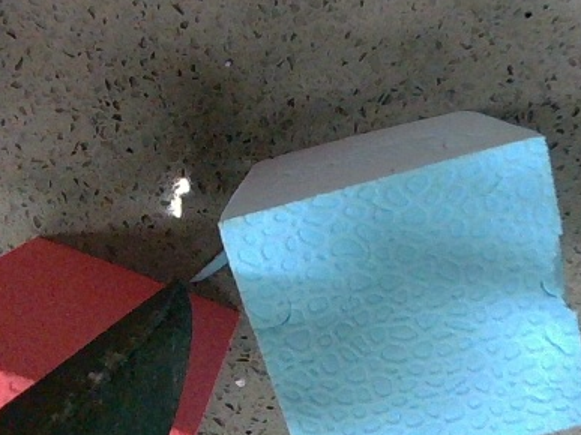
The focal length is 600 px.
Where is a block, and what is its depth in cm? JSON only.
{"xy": [394, 252], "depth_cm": 10.2}
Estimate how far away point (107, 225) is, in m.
0.155
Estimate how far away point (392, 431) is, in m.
0.109
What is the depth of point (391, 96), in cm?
15.7
